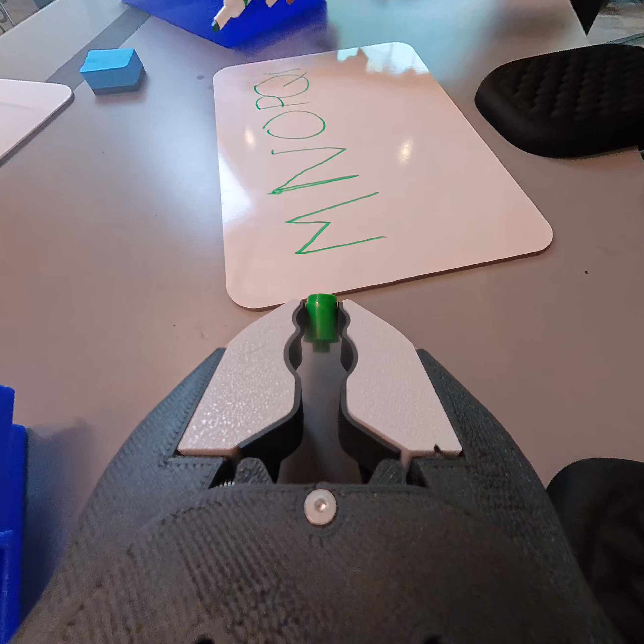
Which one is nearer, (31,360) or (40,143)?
(31,360)

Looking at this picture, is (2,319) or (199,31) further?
(199,31)

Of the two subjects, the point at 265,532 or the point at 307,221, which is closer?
the point at 265,532

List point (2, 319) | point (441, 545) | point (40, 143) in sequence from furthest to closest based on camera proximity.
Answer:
point (40, 143), point (2, 319), point (441, 545)

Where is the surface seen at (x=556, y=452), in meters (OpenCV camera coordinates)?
(0.115, 0.064, 0.133)

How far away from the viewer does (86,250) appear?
20.1 cm

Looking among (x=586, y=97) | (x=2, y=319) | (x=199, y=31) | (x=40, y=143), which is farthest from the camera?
(x=199, y=31)

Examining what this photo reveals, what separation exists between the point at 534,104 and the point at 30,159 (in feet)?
1.480

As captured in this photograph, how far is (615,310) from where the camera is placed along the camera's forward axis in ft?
0.539

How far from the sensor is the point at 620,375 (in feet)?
0.485

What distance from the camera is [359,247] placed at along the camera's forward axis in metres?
0.191

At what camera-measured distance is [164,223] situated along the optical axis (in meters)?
0.210

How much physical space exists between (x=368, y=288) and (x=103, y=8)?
61.8cm

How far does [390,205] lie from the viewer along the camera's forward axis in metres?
0.207

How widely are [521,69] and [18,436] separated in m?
0.462

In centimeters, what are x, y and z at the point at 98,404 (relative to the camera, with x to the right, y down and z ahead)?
(-12.5, 4.6, 15.2)

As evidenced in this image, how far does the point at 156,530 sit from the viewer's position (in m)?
0.047

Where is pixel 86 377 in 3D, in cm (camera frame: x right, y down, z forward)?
(-13.8, 3.2, 15.9)

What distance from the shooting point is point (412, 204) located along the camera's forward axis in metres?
0.207

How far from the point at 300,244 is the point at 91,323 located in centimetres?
14.6

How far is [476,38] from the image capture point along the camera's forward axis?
31.8cm

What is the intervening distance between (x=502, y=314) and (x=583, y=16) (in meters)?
1.071

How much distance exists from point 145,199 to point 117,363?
0.141 m
